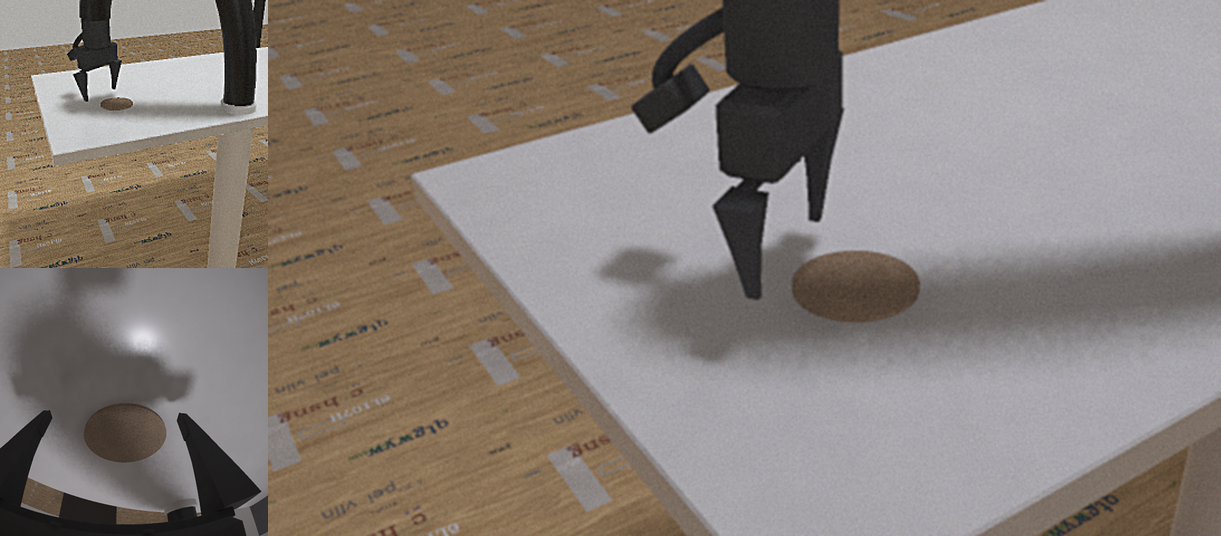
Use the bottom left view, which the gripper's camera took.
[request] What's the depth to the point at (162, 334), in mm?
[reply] It's 106 mm away.
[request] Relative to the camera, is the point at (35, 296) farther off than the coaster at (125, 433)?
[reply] Nope
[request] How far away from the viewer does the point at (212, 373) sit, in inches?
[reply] Somewhere near 5 in.
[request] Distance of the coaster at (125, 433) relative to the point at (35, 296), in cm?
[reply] It comes to 15 cm.
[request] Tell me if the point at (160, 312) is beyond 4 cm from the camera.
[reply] Yep
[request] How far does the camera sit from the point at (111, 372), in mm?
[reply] Looks like 121 mm.
